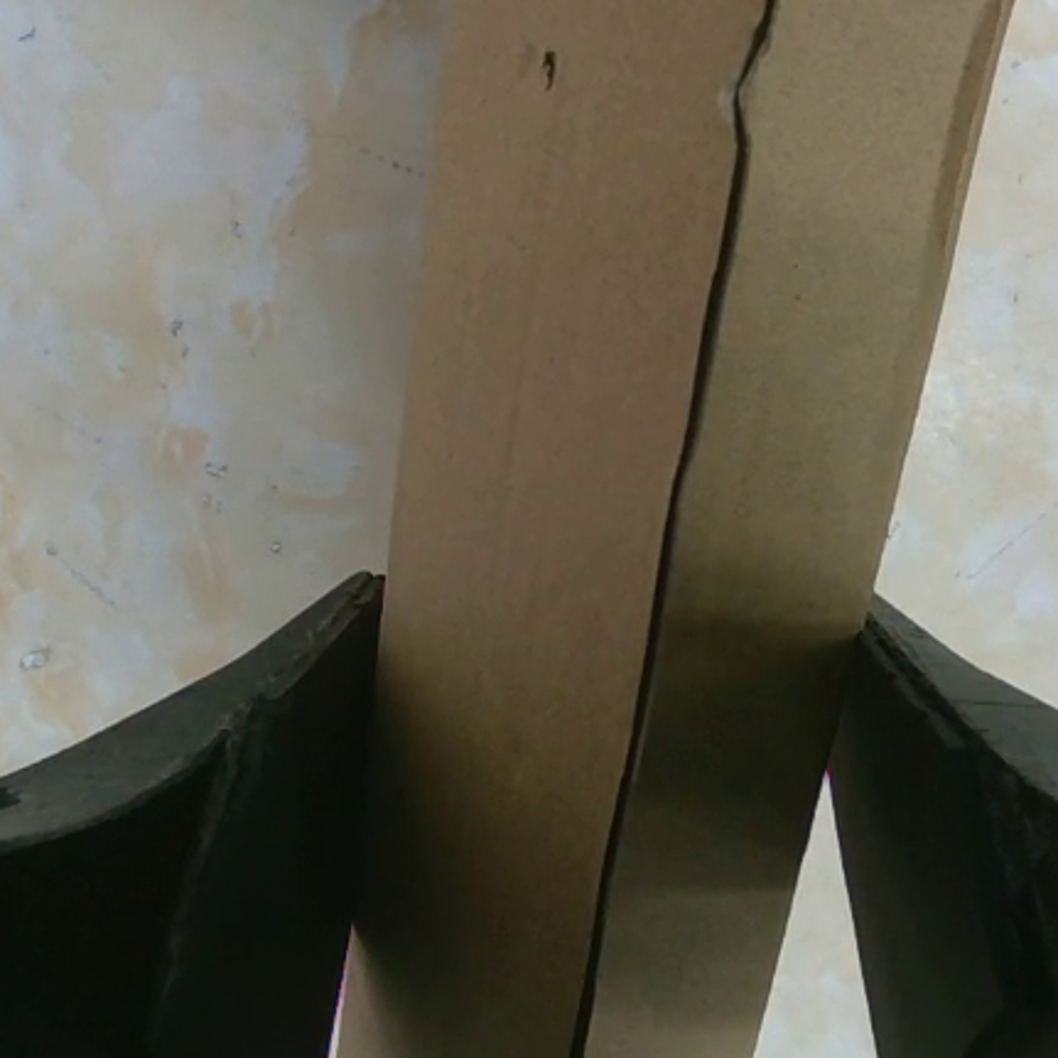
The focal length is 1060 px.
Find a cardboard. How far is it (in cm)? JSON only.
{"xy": [720, 62], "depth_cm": 9.1}
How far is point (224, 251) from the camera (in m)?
0.196
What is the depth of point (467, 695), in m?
0.107
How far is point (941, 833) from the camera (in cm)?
9.5
